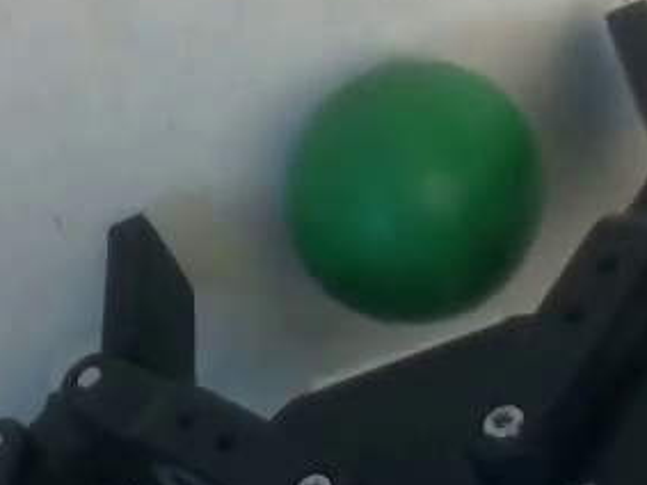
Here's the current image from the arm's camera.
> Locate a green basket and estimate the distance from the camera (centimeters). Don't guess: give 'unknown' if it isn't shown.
unknown
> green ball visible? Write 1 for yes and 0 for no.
1
